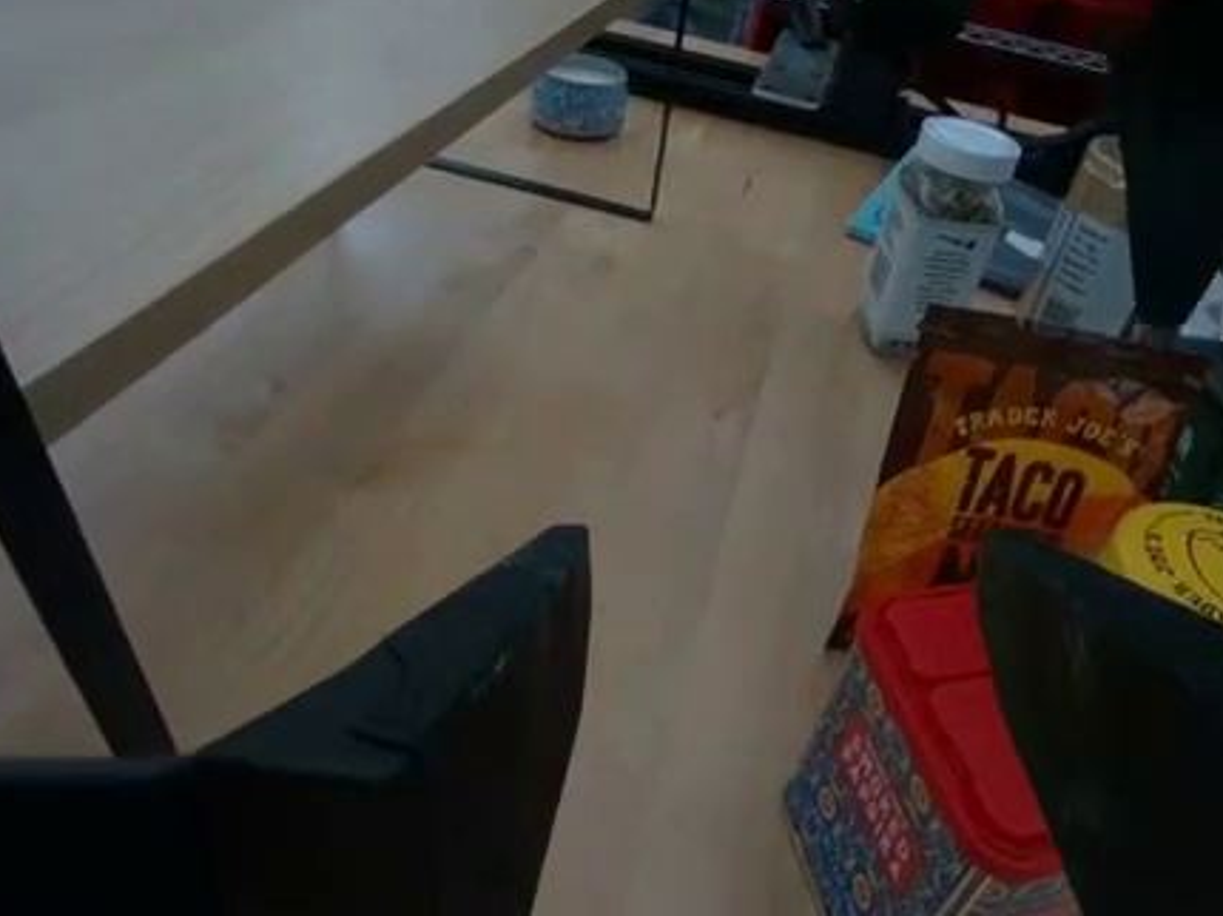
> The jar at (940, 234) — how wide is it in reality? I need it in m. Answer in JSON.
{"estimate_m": 0.050}
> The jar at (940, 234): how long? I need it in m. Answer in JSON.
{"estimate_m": 0.109}
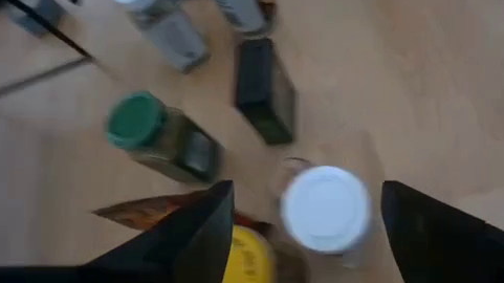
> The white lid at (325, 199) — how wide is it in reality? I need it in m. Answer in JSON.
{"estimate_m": 0.044}
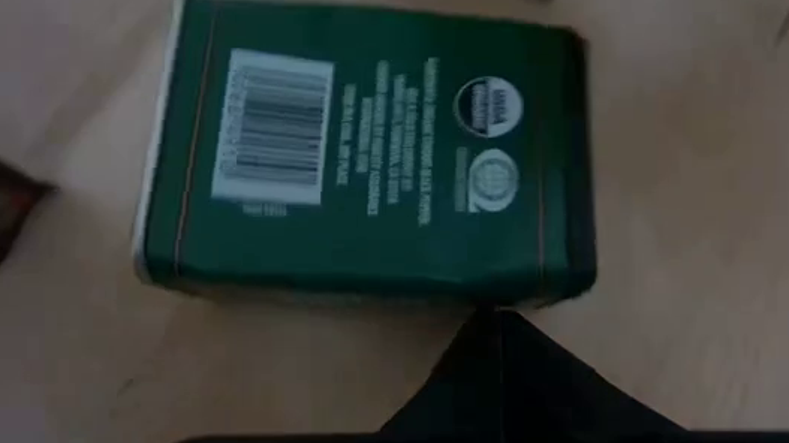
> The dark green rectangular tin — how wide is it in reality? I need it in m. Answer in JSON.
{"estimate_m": 0.081}
